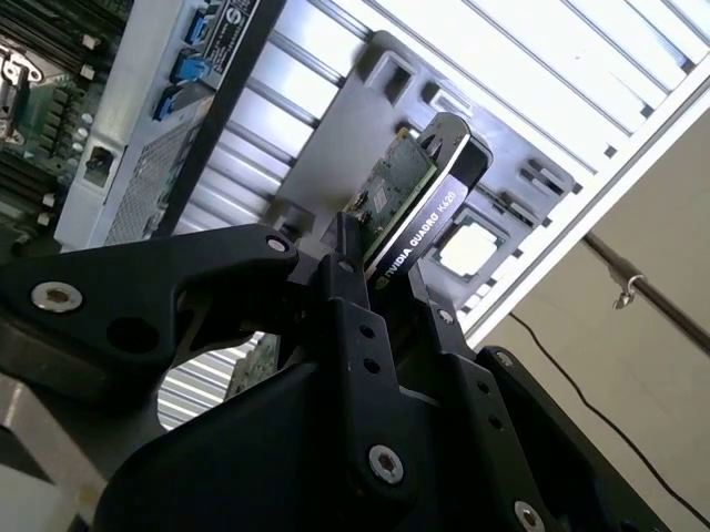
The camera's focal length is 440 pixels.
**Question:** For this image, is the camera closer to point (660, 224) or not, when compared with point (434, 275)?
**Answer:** no

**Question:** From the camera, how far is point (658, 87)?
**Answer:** 1.2 feet

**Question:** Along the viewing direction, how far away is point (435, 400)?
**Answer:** 0.3 feet

